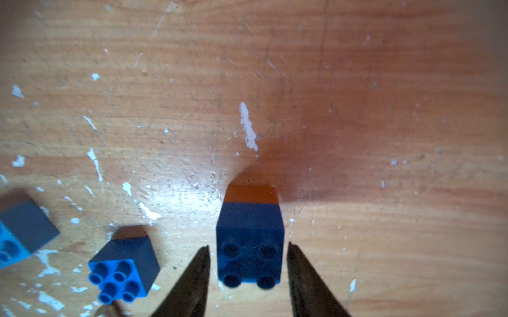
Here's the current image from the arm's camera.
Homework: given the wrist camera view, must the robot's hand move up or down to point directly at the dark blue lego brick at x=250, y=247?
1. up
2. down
1
